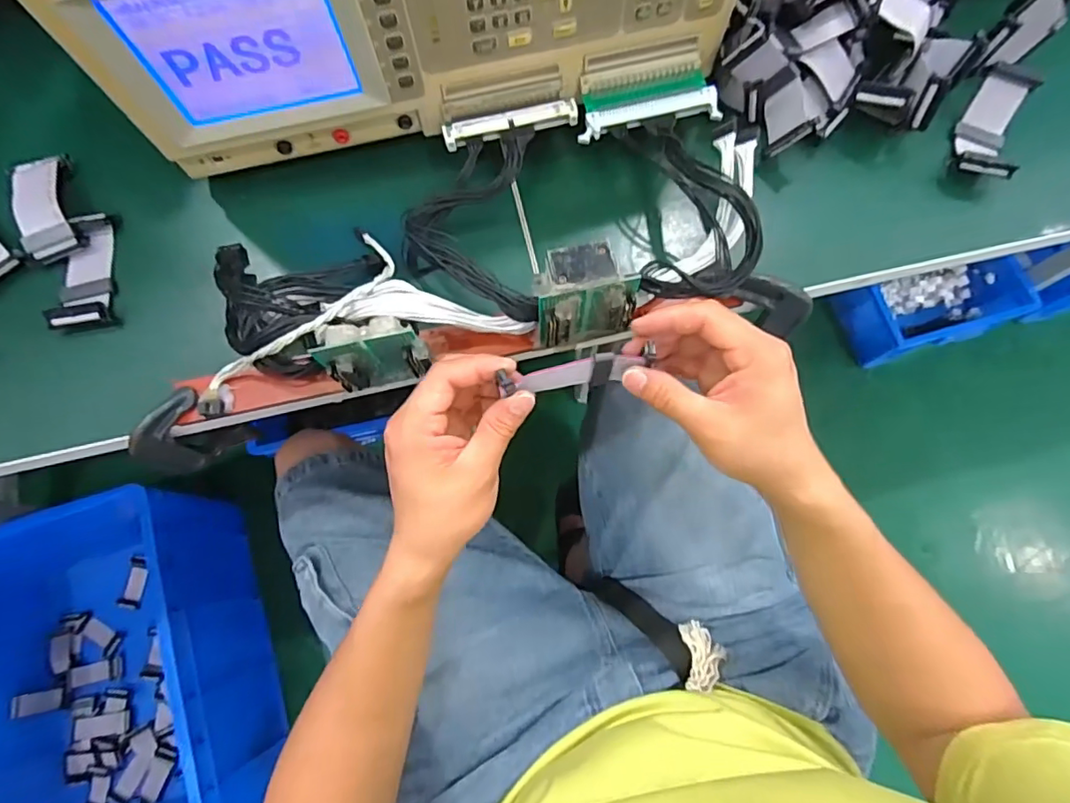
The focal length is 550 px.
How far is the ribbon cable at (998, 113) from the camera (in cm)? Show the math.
Endpoints: (1008, 63), (976, 175)
Real size ≈ 9.0 cm
Size in pixels = √((1008 − 976)² + (175 − 63)²) = 116 px
Distance from the camera = focal length × real size / size in pixels = 550 × 9.0 / 116 = 42.7 cm
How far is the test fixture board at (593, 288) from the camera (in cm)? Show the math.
Endpoints: (587, 243), (587, 340)
Real size ≈ 6.4 cm
Size in pixels = 340 − 243 = 97 px
Distance from the camera = focal length × real size / size in pixels = 550 × 6.4 / 97 = 36.3 cm
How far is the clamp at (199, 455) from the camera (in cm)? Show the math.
Endpoints: (128, 450), (251, 432)
Real size ≈ 9.2 cm
Size in pixels = √((251 − 128)² + (450 − 432)²) = 124 px
Distance from the camera = focal length × real size / size in pixels = 550 × 9.2 / 124 = 40.8 cm
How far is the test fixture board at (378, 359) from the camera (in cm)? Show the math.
Endpoints: (315, 361), (422, 340)
Real size ≈ 7.1 cm
Size in pixels = √((422 − 315)² + (361 − 340)²) = 109 px
Distance from the camera = focal length × real size / size in pixels = 550 × 7.1 / 109 = 35.8 cm
